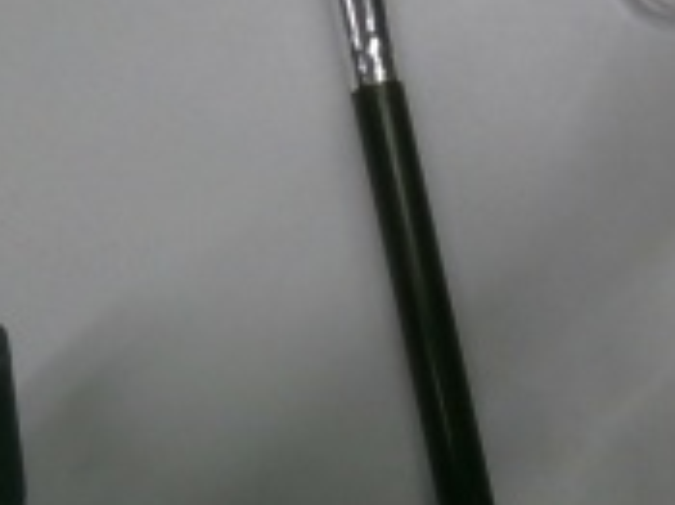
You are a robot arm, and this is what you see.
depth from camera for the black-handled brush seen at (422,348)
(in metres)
About 0.115m.
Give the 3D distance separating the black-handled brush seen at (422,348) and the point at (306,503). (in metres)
About 0.026m.
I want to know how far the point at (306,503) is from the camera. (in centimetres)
About 11.2cm.
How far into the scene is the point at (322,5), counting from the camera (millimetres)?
About 122mm.
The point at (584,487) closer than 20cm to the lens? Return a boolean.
True
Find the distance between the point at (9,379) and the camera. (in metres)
About 0.087m.
